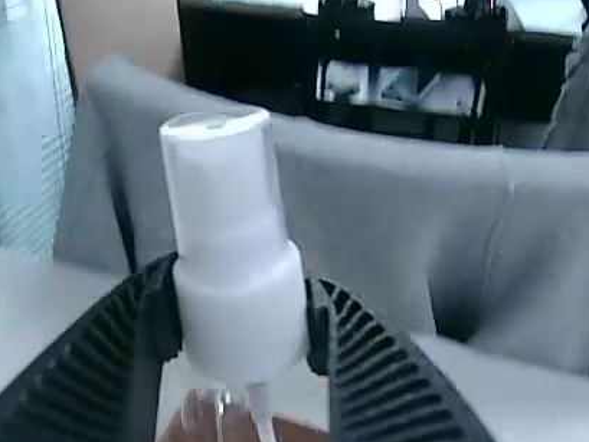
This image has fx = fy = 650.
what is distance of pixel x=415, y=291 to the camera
595 millimeters
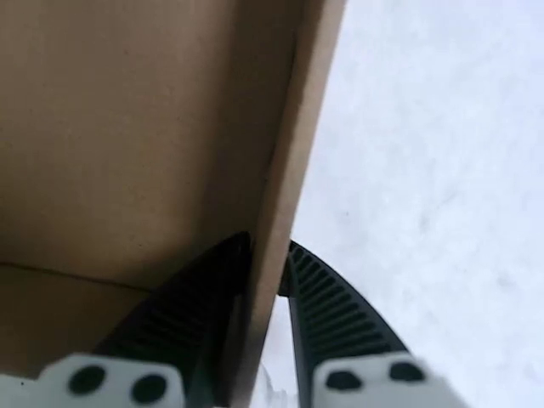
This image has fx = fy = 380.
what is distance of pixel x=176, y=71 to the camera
130 millimeters
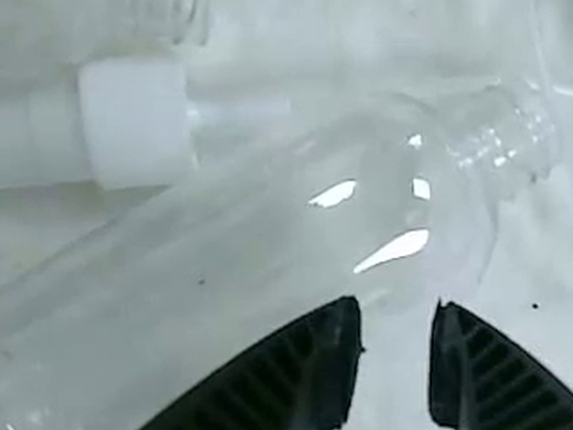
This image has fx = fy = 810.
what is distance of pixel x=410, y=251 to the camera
169 millimeters
